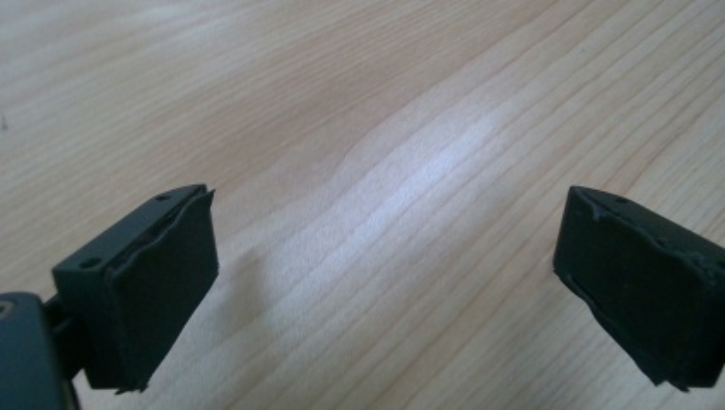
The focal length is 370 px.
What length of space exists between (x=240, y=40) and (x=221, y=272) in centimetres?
9.4

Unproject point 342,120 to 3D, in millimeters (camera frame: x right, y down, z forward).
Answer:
(-7, -31, 135)

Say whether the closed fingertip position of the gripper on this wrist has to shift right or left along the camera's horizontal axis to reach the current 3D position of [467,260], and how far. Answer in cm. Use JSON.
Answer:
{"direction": "right", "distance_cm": 2.3}

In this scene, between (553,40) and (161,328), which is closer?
(161,328)

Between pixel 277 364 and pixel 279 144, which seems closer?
pixel 277 364

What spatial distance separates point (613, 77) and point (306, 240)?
137mm

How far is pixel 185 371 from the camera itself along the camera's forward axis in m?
0.102

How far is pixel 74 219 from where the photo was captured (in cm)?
11.7

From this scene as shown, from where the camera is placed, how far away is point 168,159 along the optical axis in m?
0.126

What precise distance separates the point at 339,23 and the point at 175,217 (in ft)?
0.371

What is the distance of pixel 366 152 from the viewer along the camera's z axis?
0.130 meters

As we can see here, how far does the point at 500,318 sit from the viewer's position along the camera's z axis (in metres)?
0.110

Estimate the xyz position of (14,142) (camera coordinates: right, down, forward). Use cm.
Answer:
(-11.9, -2.1, 12.6)

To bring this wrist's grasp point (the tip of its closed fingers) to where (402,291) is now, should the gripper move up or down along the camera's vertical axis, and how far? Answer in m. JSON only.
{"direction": "down", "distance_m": 0.018}

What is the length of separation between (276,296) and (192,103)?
7.8 cm

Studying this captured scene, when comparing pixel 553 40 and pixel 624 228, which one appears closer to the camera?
pixel 624 228

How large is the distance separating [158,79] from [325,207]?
3.26 inches

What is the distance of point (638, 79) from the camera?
14.8cm

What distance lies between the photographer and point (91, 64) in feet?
0.462

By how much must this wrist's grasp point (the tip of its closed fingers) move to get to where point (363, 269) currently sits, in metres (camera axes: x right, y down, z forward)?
(-0.009, 0.012, 0.001)

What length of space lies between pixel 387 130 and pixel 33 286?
12.0cm

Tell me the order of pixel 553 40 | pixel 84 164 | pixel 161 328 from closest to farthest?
pixel 161 328
pixel 84 164
pixel 553 40

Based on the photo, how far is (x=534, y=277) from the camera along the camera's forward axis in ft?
0.377

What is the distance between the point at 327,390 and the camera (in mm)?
101

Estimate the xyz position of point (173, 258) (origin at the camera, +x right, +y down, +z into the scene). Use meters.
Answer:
(-0.039, 0.011, 0.075)

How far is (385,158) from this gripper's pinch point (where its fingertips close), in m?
0.029

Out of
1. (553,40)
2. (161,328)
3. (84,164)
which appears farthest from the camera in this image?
(553,40)
